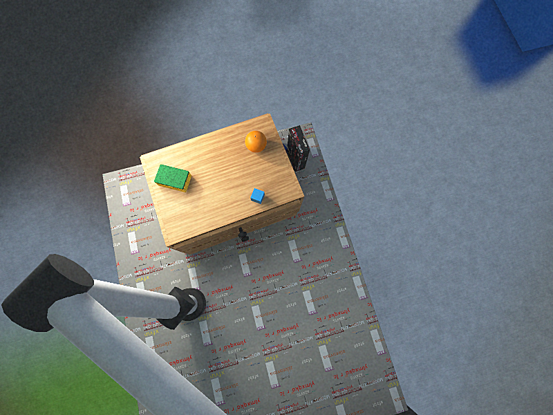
Checking: how far is the block at pixel column 257, row 196 from my camera right now in feet?
=> 2.9
What's the distance to the sponge at pixel column 173, row 178 from the camera position in feet?
=> 2.9
Who's closer to the camera, the box at pixel column 297, row 148 or pixel column 445, row 146?
=> box at pixel column 297, row 148
Quick one: depth of pixel column 225, row 399 in feet?
=> 3.2
Has pixel column 410, row 97 got more than 10 ft of space between it and the camera?
=> No.
How far back from the lens is pixel column 376, row 259 in feet?
=> 6.0
